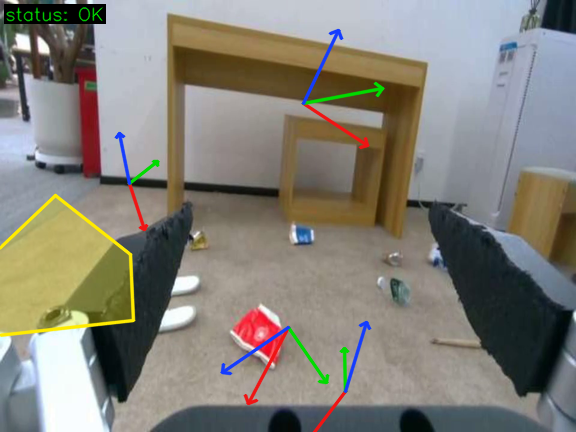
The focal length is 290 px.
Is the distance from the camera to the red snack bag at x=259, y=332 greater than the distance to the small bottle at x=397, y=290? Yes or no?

no

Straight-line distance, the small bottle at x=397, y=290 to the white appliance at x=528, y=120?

1.48 metres

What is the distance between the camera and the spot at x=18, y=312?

0.83 metres

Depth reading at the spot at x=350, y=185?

2.26 metres

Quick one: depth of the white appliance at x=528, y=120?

1.80 metres

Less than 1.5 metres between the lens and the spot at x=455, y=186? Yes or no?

no

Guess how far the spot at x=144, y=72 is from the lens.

1.87 metres

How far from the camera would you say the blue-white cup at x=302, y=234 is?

1.48 metres

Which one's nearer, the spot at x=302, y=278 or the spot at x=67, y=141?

the spot at x=302, y=278

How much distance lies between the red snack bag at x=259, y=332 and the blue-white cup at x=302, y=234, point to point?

0.70 metres

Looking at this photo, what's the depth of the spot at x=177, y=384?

0.69 metres

